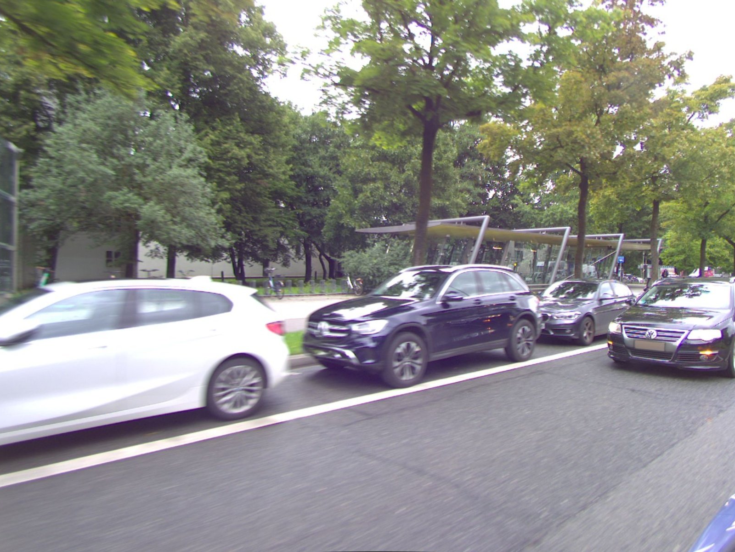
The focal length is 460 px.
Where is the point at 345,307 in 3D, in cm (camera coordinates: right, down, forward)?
(-32, 43, 653)

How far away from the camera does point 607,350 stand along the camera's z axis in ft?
29.1

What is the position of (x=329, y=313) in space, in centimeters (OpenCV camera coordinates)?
(-52, 50, 631)

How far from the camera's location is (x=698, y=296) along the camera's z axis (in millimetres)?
9145

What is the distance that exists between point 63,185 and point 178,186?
362 cm

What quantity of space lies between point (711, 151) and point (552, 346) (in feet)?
49.2

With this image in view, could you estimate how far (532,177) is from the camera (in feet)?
55.3

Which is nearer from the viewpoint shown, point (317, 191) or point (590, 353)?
point (590, 353)

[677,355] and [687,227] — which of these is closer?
[677,355]

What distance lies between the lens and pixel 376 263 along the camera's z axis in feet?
72.6

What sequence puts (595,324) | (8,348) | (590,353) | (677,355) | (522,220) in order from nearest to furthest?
(8,348)
(677,355)
(590,353)
(595,324)
(522,220)

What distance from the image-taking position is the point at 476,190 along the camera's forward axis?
45522 millimetres

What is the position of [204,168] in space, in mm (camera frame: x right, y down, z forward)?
(-7914, -5021, 22299)

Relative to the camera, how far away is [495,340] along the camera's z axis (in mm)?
7467

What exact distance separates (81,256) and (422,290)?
2947 centimetres

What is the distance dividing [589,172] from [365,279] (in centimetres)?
1097

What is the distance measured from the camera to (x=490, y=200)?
4876cm

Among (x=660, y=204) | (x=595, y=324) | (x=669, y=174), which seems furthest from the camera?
(x=660, y=204)

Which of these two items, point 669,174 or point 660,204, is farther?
point 660,204

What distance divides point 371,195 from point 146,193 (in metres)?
12.8

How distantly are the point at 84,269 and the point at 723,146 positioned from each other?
35614mm

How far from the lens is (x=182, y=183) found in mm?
16984

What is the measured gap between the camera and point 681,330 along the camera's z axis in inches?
262
